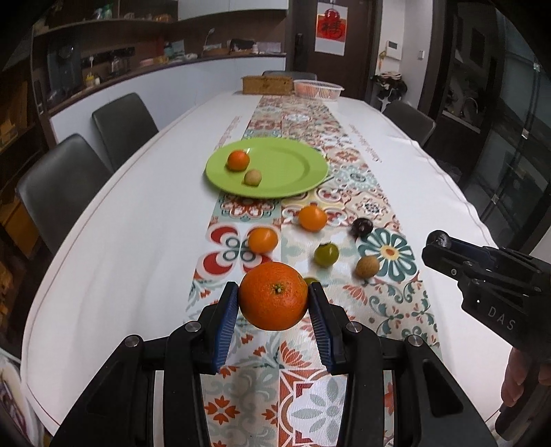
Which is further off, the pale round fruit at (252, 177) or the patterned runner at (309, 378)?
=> The pale round fruit.
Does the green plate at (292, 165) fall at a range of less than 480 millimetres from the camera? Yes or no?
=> Yes.
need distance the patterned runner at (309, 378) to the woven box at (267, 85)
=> 1132 millimetres.
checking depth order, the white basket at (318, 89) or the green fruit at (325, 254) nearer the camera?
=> The green fruit.
